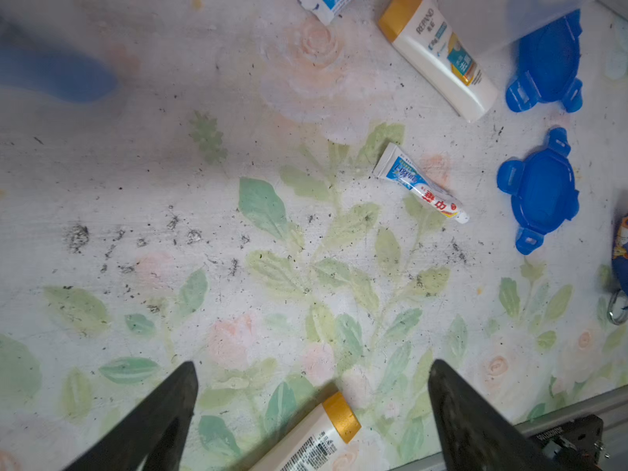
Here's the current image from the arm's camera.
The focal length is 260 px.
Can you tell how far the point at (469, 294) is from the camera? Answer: approx. 283 mm
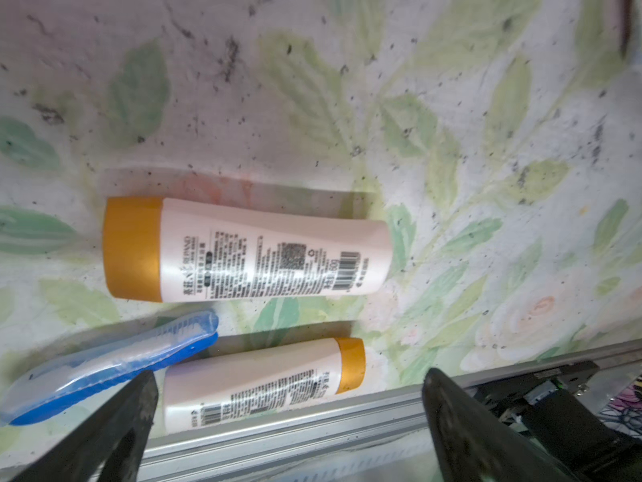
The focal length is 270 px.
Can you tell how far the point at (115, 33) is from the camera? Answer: approx. 76 mm
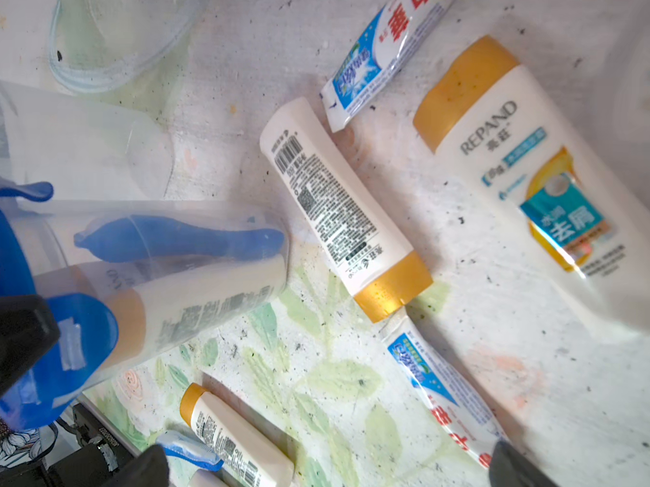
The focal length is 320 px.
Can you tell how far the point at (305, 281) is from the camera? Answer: approx. 224 mm
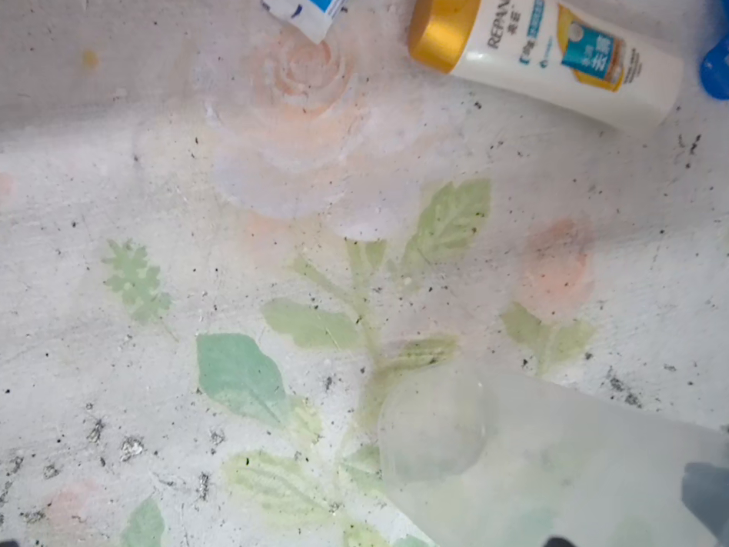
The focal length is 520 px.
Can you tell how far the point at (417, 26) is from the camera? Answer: approx. 226 mm
